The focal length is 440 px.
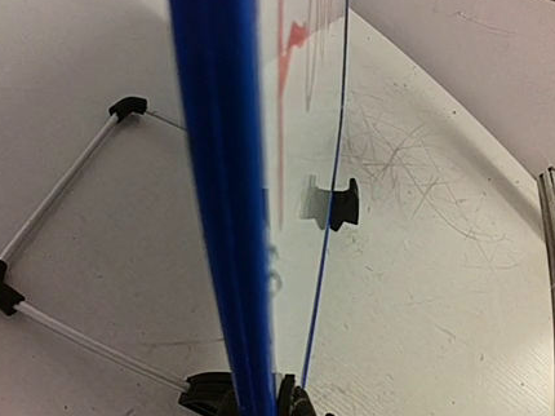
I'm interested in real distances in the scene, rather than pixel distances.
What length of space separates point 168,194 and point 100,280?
0.072m

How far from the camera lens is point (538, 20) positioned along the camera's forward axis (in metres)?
0.569

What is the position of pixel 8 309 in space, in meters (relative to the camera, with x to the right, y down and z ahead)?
(-0.112, 0.044, 0.157)

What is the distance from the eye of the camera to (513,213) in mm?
512

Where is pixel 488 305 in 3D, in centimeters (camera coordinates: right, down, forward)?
(18.6, 8.8, 35.2)

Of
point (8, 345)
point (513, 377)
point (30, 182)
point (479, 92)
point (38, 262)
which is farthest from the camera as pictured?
point (479, 92)

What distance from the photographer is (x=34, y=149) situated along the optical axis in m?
0.214

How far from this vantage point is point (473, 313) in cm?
33.5

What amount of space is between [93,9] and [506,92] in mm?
633

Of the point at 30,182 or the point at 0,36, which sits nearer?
the point at 30,182

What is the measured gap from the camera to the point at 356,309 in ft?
0.886

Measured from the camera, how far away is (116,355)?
177 mm

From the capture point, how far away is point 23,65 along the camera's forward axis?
0.243 metres

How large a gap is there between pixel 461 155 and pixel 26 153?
488 mm

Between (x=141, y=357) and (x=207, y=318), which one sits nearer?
(x=141, y=357)

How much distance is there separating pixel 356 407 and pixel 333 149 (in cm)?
21.3

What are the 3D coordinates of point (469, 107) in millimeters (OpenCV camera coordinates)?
(329, -167, 691)

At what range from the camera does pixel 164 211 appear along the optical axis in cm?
23.9

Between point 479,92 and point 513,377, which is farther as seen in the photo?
point 479,92

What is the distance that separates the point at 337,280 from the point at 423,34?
0.550m

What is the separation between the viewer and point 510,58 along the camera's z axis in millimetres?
620

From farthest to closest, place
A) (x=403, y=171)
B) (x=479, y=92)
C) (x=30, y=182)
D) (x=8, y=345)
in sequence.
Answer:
(x=479, y=92)
(x=403, y=171)
(x=30, y=182)
(x=8, y=345)

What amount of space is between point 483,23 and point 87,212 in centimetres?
65.9
